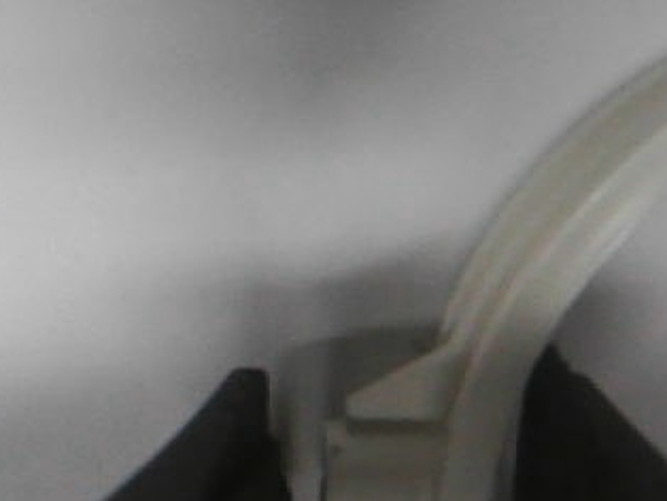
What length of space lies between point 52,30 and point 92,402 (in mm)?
44

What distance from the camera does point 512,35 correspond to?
11.8cm

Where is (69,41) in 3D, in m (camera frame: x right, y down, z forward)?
(-0.029, -0.023, 0.116)

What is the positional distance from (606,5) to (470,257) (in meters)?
0.03

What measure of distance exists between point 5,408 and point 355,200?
4.8 cm

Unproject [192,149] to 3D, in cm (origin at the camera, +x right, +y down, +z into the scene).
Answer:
(-1.6, -1.2, 12.0)

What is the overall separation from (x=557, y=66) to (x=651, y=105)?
0.038ft

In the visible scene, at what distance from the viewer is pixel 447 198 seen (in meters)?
0.12

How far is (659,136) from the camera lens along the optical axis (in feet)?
0.38

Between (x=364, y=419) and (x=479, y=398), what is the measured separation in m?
0.01

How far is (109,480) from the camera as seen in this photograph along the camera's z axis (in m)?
0.13

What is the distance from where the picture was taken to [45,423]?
12.8 centimetres

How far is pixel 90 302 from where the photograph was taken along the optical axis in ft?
0.41

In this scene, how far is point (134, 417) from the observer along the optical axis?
0.13 meters

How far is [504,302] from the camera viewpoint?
0.12m

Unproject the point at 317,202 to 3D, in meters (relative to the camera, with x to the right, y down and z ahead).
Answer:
(-0.002, -0.006, 0.122)

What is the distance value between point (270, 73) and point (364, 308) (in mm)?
30

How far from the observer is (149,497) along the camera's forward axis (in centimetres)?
9.2
